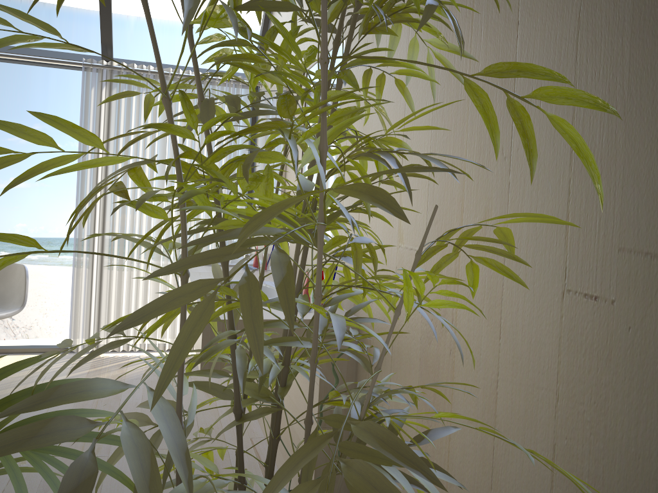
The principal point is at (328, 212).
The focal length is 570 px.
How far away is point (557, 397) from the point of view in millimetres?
983

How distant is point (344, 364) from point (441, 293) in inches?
55.6

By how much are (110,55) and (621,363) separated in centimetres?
405

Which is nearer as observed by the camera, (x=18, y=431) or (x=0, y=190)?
(x=18, y=431)

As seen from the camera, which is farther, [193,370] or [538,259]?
[193,370]

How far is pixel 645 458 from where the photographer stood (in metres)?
0.80

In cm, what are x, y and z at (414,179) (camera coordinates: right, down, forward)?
(24, -9, 159)

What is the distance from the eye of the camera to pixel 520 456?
3.52 feet

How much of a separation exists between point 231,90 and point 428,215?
307 centimetres

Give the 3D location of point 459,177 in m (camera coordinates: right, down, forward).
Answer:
(0.31, -0.08, 1.35)

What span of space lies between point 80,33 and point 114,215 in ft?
36.9

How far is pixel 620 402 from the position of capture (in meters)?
0.85

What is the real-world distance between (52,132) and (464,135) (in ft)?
45.6

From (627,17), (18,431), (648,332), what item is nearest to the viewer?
(18,431)

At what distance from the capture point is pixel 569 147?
0.98 m

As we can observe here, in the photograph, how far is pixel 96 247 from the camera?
4.07 metres

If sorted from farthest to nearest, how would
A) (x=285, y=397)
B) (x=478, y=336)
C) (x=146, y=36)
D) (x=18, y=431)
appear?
(x=146, y=36)
(x=285, y=397)
(x=478, y=336)
(x=18, y=431)

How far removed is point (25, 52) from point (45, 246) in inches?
417

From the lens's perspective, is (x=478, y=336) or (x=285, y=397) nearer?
(x=478, y=336)

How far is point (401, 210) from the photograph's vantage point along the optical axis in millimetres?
369

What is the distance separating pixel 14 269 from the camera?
3.72 metres

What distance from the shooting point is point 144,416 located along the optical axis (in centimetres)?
78

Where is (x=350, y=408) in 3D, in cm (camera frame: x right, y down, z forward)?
(2, 19, 56)
